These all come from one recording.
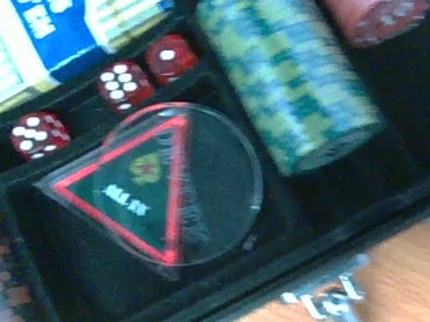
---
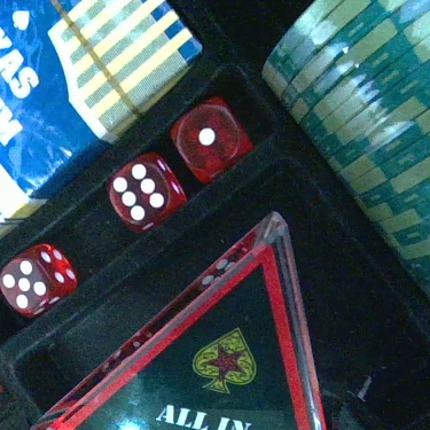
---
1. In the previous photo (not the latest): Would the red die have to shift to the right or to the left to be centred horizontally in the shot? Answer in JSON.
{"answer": "right"}
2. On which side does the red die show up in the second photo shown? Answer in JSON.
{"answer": "left"}
